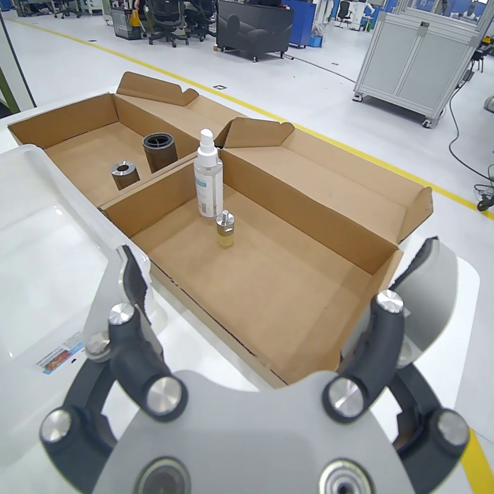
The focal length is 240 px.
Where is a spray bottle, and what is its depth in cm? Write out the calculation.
Pixel: (208, 174)
Edges: (194, 174), (222, 173)
Size in the image = √((222 − 194)² + (174 − 173)²) = 28 px
Actual size ≈ 3.8 cm
Distance = focal length × actual size / size in the image = 240 × 3.8 / 28 = 32.6 cm
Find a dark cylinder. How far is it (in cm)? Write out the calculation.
Pixel: (157, 152)
Edges: (145, 155), (175, 146)
Size in the image = √((175 − 145)² + (155 − 146)²) = 31 px
Actual size ≈ 5.0 cm
Distance = focal length × actual size / size in the image = 240 × 5.0 / 31 = 38.7 cm
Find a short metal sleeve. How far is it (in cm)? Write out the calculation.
Pixel: (125, 174)
Edges: (114, 180), (136, 168)
Size in the image = √((136 − 114)² + (180 − 168)²) = 25 px
Actual size ≈ 3.8 cm
Distance = focal length × actual size / size in the image = 240 × 3.8 / 25 = 36.5 cm
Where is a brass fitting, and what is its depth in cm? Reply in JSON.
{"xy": [225, 230], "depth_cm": 34.1}
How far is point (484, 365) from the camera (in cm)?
92.4
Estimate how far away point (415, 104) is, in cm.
251.8
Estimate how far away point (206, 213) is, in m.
0.39
